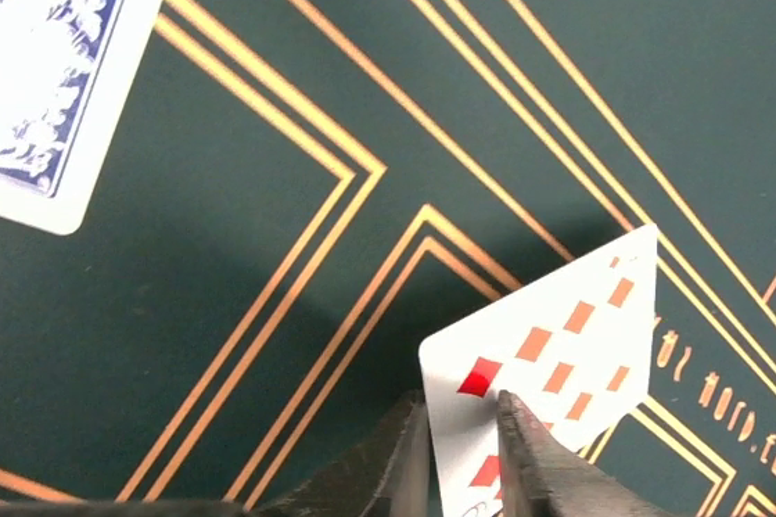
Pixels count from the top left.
How much space is there between your fingertips and the blue-backed playing card at column 2, row 76 in meters? Number only.
0.116

